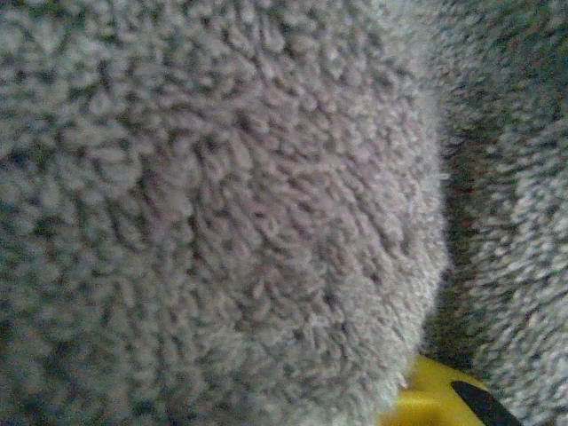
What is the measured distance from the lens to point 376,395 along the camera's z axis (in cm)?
5.8

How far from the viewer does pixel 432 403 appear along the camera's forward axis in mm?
56
